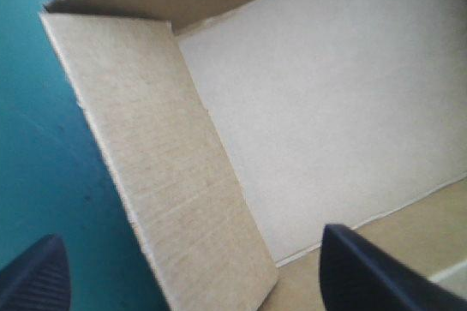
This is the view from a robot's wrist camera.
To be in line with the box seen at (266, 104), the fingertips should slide 0.054m right.
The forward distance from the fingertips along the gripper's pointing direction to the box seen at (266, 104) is 0.190m.
